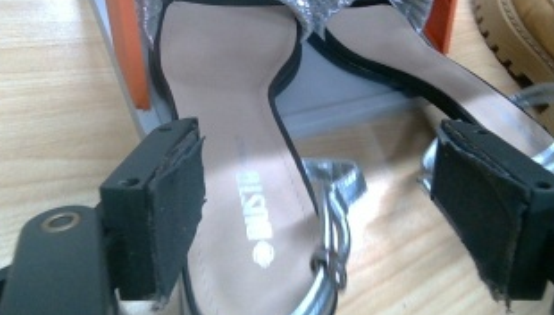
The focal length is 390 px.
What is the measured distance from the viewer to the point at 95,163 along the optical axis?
0.606 feet

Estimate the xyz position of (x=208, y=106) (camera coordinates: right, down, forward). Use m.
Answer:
(-0.031, -0.023, 0.176)

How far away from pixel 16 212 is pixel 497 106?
0.832ft

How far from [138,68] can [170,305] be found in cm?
10.7

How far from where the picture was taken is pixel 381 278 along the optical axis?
0.200 m

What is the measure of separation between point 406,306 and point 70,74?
21.0 cm

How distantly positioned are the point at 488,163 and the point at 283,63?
152mm

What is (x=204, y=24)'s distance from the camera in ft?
0.717

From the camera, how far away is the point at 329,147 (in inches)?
9.20

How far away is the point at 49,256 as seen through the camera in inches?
2.52

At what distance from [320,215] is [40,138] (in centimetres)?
13.6

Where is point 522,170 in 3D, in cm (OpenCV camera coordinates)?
(5.0, 0.3, 7.6)

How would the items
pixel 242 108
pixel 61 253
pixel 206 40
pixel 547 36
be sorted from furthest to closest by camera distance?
1. pixel 547 36
2. pixel 206 40
3. pixel 242 108
4. pixel 61 253

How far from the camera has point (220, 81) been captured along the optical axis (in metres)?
0.193

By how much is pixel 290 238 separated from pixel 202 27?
138 millimetres

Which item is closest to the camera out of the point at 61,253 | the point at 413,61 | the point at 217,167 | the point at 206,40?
the point at 61,253

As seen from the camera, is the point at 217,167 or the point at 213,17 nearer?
the point at 217,167

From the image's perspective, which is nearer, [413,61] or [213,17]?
[213,17]

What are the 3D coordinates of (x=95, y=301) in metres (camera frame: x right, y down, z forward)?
(-0.025, 0.020, 0.055)

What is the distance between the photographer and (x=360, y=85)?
25.5cm

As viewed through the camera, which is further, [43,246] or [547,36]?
[547,36]

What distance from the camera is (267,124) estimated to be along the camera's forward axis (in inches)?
6.77

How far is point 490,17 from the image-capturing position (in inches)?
13.95
